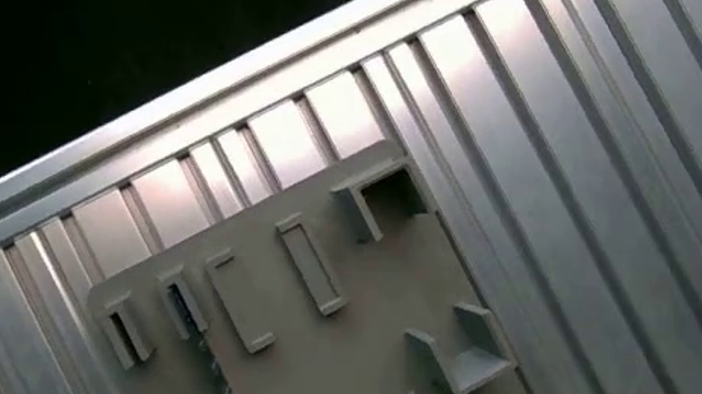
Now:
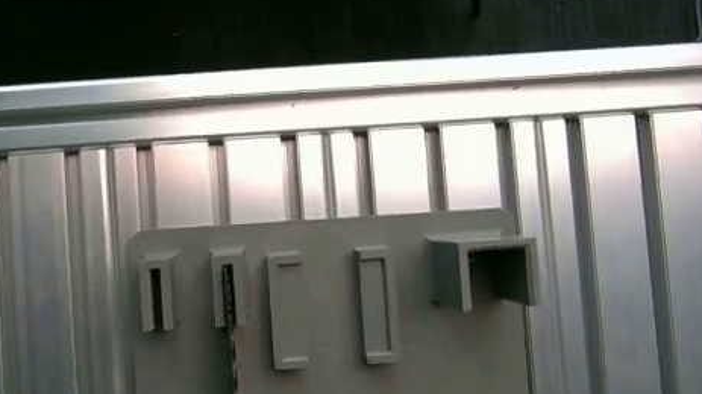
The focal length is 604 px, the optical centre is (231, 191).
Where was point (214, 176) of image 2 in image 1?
[136, 214]
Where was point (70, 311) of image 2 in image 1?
[63, 378]
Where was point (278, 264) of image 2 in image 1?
[215, 266]
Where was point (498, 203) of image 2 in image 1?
[380, 136]
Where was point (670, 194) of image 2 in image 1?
[518, 68]
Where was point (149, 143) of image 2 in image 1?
[69, 210]
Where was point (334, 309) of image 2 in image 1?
[280, 282]
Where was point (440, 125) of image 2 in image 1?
[305, 91]
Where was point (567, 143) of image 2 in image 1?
[416, 61]
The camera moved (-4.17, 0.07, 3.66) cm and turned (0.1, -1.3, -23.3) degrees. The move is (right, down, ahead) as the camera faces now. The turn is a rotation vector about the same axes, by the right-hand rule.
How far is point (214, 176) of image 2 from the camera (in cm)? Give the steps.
In image 1: (136, 214)
Lens distortion: small
With the camera's turn undone = (136, 214) rotated by (-0.1, 1.3, 23.3) degrees = (148, 178)
Disparity in x = 148 - 214 = -66 px
Pixels from centre = 148 - 231 = -83 px
Depth = (focal length * move right - pixels from centre * move ahead) / disparity = (604 * (-4.17) - (-83) * 3.66) / (-66) = (-2518.68 - (-303.78)) / (-66) = -2214.9 / (-66) = 33.6 cm
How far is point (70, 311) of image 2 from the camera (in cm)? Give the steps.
In image 1: (63, 378)
Lens distortion: small
With the camera's turn undone = (63, 378) rotated by (-0.1, 1.3, 23.3) degrees = (17, 299)
Disparity in x = 17 - 70 = -53 px
Pixels from centre = 17 - 231 = -214 px
Depth = (focal length * move right - pixels from centre * move ahead) / disparity = (604 * (-4.17) - (-214) * 3.66) / (-53) = (-2518.68 - (-783.24)) / (-53) = -1735.44 / (-53) = 32.7 cm
